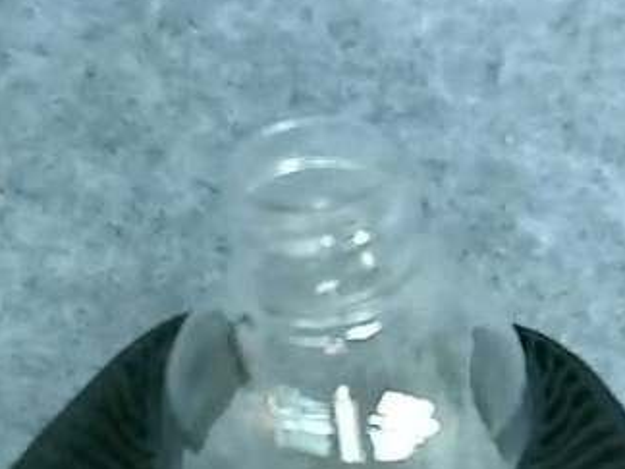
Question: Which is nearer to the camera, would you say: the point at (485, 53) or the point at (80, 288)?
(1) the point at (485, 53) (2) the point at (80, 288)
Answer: 1

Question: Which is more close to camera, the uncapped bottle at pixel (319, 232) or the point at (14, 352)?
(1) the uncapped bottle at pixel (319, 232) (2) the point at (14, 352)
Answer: 1

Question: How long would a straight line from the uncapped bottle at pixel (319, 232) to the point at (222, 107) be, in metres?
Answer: 0.022m

